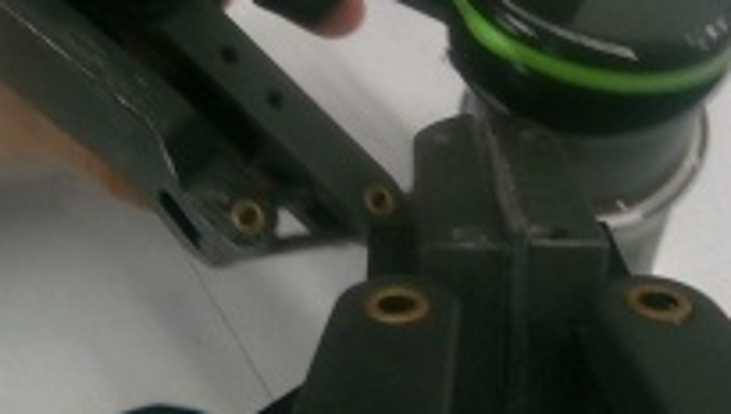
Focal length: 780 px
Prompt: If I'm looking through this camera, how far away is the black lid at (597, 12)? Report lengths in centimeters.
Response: 9.5 centimeters, roughly.

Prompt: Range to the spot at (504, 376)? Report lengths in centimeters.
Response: About 8.1 centimeters from the camera.

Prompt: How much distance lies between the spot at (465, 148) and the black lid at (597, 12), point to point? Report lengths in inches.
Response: Approximately 1.0 inches.

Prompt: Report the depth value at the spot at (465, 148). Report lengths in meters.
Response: 0.101 meters, roughly.

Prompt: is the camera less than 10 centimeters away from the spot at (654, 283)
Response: Yep

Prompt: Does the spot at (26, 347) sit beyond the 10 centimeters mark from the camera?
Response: Yep

